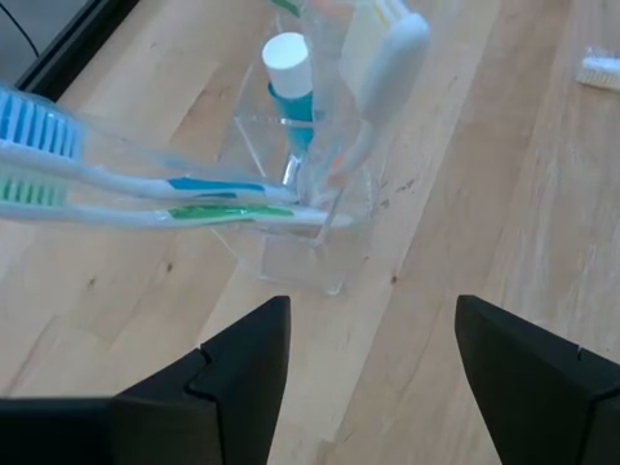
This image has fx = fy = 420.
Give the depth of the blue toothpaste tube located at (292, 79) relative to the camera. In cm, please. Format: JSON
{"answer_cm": 19.4}
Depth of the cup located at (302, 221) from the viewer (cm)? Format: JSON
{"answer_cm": 20.8}
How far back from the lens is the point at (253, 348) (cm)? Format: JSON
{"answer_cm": 7.6}
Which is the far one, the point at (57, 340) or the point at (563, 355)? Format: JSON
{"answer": "point at (57, 340)"}
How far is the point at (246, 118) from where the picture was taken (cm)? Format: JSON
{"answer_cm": 30.4}
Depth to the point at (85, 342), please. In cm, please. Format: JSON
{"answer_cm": 25.3}
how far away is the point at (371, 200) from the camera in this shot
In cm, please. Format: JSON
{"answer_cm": 26.0}
